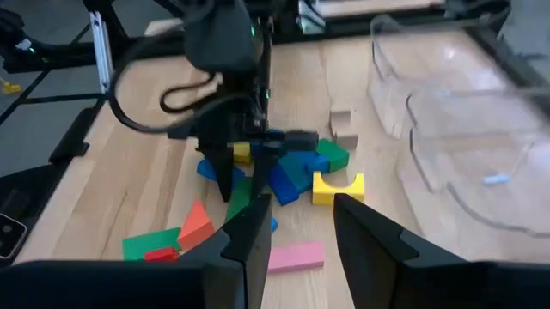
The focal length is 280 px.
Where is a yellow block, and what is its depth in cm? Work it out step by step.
Position in the image: (325, 191)
Edges: (313, 188), (365, 190)
Apparent span = sqrt((365 - 313)^2 + (190 - 188)^2) = 52 px
Actual span ≈ 5.9 cm
Distance from the camera = focal length * actual span / apparent span = 280 * 5.9 / 52 = 31.8 cm
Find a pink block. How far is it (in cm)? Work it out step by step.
Position in the image: (298, 257)
Edges: (294, 246), (297, 270)
Apparent span = sqrt((297 - 294)^2 + (270 - 246)^2) = 24 px
Actual span ≈ 2.4 cm
Distance from the camera = focal length * actual span / apparent span = 280 * 2.4 / 24 = 28.0 cm
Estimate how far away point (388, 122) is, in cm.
42.3
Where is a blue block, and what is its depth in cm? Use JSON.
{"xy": [285, 191], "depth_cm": 35.0}
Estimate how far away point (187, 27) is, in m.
0.24
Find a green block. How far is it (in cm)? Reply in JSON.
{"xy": [337, 154], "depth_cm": 36.6}
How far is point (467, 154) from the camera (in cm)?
37.2
